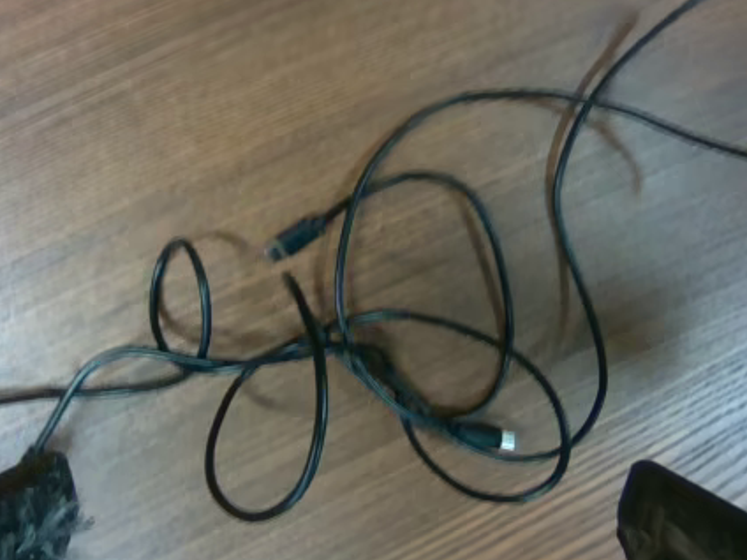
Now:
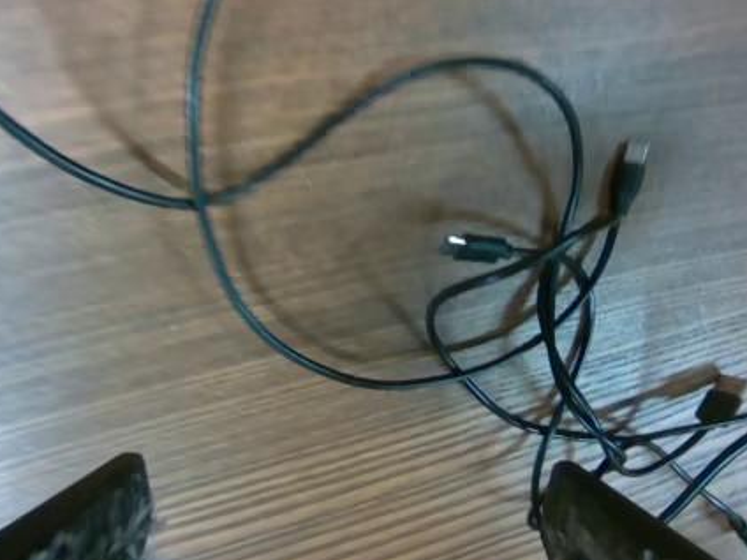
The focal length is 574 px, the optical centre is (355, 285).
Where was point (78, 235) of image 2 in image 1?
[133, 429]
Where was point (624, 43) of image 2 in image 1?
[515, 169]
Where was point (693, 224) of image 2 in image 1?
[646, 287]
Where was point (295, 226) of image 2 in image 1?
[288, 383]
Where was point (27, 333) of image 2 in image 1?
[112, 510]
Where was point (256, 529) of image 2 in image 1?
out of view
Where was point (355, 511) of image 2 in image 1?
out of view
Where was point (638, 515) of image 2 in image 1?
on the gripper
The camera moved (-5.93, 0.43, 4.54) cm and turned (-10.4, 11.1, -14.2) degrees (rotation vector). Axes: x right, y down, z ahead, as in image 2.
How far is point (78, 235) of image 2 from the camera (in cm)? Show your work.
In image 1: (133, 429)
Lens distortion: small
Corrected for the turn = (133, 429) rotated by (10.4, -11.1, 14.2) degrees = (-19, 254)
Parallax in x = -19 - 78 = -97 px
Pixels from centre = -19 - 355 = -374 px
Depth = (focal length · move right - pixels from centre · move ahead) / parallax = (574 · (-5.93) - (-374) · 4.54) / (-97) = (-3403.82 - (-1697.96)) / (-97) = -1705.86 / (-97) = 17.6 cm
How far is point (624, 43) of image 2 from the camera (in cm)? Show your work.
In image 1: (515, 169)
Lens distortion: small
Corrected for the turn = (515, 169) rotated by (10.4, -11.1, 14.2) degrees = (442, 94)
Parallax in x = 442 - 624 = -182 px
Pixels from centre = 442 - 355 = 87 px
Depth = (focal length · move right - pixels from centre · move ahead) / parallax = (574 · (-5.93) - 87 · 4.54) / (-182) = (-3403.82 - 394.98) / (-182) = -3798.8 / (-182) = 20.9 cm
